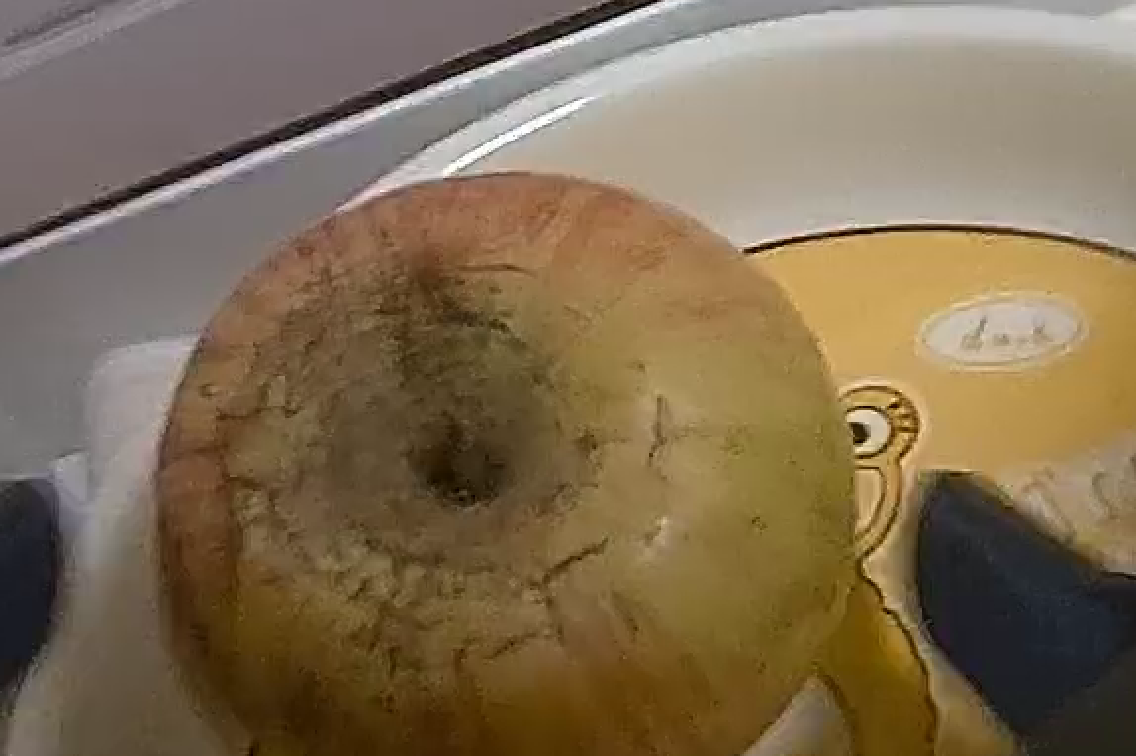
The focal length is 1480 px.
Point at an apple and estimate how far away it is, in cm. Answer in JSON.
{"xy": [501, 466], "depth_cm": 13.1}
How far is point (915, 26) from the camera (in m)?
0.20
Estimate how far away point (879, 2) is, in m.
0.22
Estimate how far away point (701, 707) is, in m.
0.13
